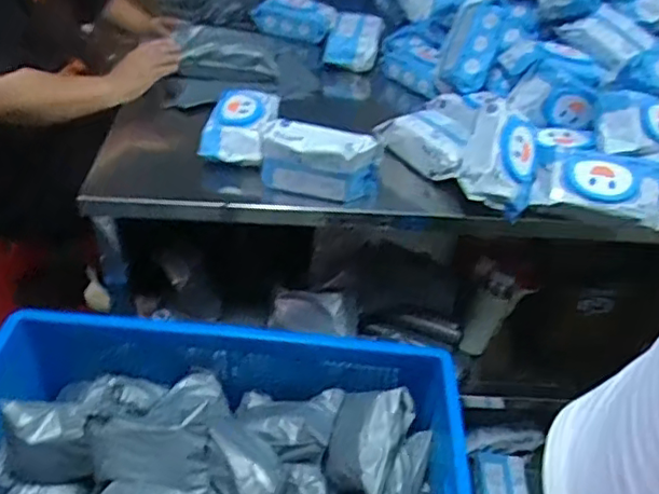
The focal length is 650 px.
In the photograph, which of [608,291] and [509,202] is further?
[608,291]

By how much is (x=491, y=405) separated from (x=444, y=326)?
194 millimetres

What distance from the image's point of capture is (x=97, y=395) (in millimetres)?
1096

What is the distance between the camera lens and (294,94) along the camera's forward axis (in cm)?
126.6

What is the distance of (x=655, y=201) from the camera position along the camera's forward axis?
102.6 cm

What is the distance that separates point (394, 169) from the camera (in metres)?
1.091

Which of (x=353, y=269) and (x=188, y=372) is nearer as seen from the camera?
(x=188, y=372)

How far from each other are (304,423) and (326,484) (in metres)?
0.106

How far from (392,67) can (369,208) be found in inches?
16.02

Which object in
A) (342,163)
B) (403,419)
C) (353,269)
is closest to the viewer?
(342,163)

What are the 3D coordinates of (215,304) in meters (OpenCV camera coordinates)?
(-0.229, 0.115, 1.283)

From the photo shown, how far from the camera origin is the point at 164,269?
131.5cm

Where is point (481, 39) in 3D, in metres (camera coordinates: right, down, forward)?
(0.270, -0.370, 1.166)

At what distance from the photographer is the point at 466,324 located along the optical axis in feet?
4.568

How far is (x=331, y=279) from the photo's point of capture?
1.376m

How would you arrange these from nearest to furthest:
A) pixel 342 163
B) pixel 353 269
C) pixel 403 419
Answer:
pixel 342 163, pixel 403 419, pixel 353 269

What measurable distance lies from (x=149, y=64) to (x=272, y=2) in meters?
0.341

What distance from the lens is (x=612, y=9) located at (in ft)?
3.962

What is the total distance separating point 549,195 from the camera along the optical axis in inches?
39.43

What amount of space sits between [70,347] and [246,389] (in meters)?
0.336

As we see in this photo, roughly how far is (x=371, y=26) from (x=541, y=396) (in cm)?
84.1

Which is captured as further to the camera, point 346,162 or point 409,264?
point 409,264

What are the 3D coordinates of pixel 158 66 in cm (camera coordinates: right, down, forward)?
(-30.4, -32.0, 113.2)
